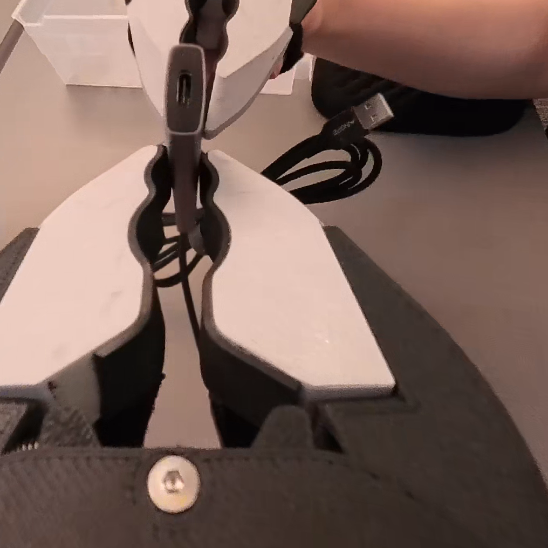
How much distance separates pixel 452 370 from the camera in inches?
3.04

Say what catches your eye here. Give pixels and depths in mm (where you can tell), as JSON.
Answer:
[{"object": "long grey table", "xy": [62, 146], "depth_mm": 408}, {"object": "thin grey metal hub", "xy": [183, 95], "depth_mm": 97}, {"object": "clear white plastic bin", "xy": [73, 22]}]

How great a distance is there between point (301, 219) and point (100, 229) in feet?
0.14

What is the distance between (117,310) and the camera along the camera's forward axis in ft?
0.24

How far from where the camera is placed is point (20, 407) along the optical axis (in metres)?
0.06

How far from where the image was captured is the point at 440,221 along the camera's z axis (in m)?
0.38

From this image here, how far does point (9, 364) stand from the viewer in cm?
6.4

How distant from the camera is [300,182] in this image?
379 millimetres

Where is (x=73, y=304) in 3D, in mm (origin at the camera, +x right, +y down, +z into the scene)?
(-35, 5, 74)

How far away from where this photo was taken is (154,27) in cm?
14.1

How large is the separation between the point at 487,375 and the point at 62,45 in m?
0.46

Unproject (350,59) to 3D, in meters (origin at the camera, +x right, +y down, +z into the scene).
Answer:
(0.057, -0.164, 0.322)

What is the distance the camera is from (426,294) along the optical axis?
0.36 metres
